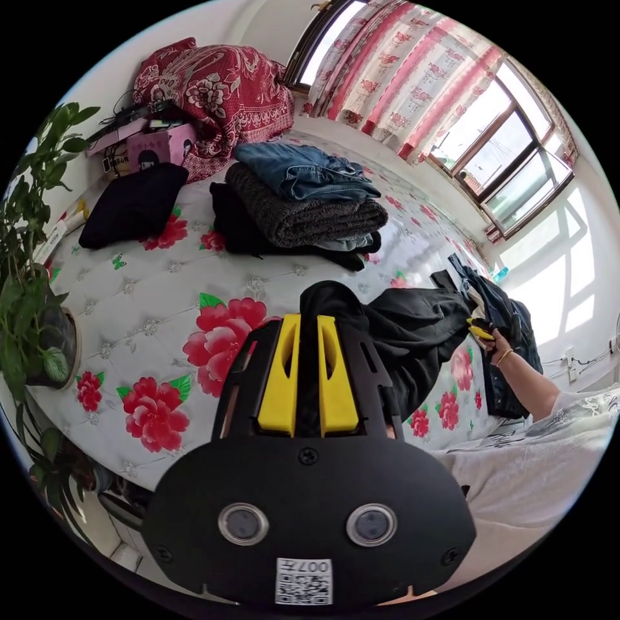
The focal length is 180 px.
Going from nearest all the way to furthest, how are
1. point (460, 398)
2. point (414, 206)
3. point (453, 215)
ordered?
point (460, 398) < point (414, 206) < point (453, 215)

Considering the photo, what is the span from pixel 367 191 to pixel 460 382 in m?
0.755

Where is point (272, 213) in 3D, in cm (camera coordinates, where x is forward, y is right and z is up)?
(31.3, -7.5, 19.6)

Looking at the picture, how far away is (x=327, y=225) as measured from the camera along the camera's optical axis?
1.346 ft

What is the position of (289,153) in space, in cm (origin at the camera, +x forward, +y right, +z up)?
(31.8, -4.9, 37.3)

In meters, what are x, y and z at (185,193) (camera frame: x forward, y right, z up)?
(0.455, -0.439, 0.425)

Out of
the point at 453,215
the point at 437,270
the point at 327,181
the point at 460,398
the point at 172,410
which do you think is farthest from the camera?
the point at 453,215

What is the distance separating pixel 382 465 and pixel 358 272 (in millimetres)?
566

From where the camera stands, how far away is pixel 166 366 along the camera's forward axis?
27.4cm

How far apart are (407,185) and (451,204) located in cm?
66.3

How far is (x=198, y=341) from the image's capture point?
317 mm

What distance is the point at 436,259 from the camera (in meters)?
0.886

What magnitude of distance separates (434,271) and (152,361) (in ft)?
3.749

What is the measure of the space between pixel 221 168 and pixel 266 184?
0.531 metres

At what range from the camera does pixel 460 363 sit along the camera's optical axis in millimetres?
582

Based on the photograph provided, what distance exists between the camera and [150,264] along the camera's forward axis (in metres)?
0.330

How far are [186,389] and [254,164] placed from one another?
479 mm

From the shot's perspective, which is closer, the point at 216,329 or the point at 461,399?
the point at 216,329

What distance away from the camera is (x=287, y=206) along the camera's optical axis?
31.4 centimetres

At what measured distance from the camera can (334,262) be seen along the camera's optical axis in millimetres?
537

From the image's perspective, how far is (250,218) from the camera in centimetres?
38.7

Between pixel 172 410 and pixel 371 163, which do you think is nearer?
pixel 172 410

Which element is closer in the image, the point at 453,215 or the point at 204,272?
the point at 204,272
